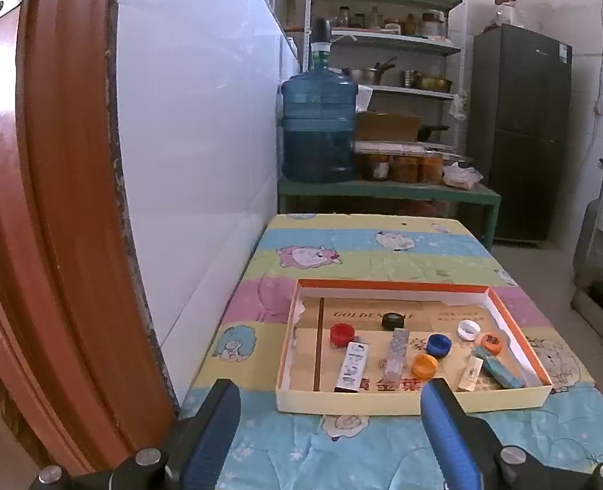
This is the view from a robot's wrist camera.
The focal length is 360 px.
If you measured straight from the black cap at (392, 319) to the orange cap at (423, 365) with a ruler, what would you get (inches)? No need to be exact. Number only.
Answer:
3
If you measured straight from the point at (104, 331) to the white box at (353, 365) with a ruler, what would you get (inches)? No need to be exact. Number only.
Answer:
10
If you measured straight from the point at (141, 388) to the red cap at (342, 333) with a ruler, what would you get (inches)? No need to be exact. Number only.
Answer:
10
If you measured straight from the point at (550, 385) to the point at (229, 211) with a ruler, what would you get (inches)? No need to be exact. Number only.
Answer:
20
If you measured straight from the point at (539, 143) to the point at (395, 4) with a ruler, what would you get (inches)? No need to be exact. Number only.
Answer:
55
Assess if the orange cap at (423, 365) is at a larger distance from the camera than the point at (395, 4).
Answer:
no
